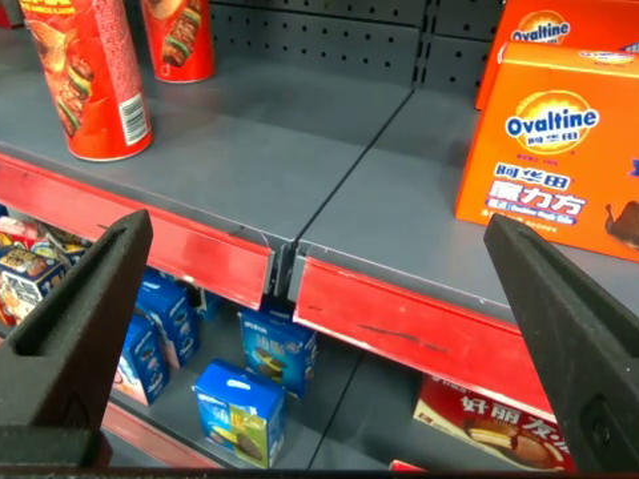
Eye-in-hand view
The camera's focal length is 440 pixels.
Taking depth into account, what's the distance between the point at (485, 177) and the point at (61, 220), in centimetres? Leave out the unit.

31.1

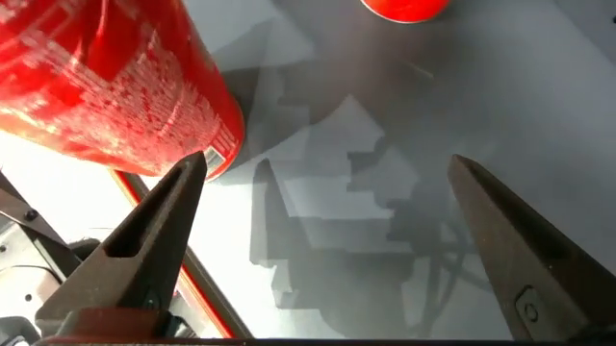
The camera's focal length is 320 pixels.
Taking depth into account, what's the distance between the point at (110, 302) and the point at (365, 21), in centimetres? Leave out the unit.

24.0

